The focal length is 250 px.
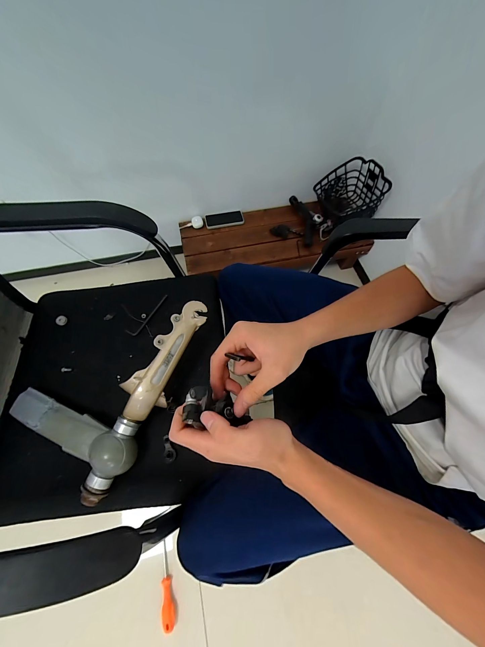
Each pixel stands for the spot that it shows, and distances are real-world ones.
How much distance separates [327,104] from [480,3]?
15.99 inches

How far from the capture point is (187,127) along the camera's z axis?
59.0 centimetres

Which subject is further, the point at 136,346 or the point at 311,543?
the point at 136,346

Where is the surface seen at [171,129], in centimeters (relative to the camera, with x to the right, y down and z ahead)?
(-17.3, -47.0, 59.7)

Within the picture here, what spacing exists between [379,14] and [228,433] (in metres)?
0.81

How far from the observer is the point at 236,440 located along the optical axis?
0.22 meters

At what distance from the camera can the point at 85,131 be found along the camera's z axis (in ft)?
2.02

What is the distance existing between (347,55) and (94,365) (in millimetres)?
846

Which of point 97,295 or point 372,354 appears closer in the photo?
point 372,354

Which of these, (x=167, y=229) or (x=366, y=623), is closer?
(x=366, y=623)

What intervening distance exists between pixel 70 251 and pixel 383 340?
1.25m

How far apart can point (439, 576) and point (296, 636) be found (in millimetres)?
808

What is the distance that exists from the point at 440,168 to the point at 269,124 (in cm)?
80.6

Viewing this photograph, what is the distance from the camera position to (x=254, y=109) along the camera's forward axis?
0.55 metres

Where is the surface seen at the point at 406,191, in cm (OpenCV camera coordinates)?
(70.4, -56.6, 105.5)

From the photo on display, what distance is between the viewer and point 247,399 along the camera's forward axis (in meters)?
0.26

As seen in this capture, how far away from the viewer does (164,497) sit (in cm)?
43.0

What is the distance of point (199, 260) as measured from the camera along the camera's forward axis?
39.38 inches

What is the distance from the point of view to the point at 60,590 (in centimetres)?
22.8

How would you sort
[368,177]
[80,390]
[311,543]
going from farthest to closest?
[368,177] > [80,390] > [311,543]

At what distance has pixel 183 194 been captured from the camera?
92.4 cm

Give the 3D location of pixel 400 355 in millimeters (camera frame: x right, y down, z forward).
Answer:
(238, 48, 370)

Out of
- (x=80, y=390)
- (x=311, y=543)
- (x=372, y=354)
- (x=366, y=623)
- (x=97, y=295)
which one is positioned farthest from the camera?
(x=366, y=623)
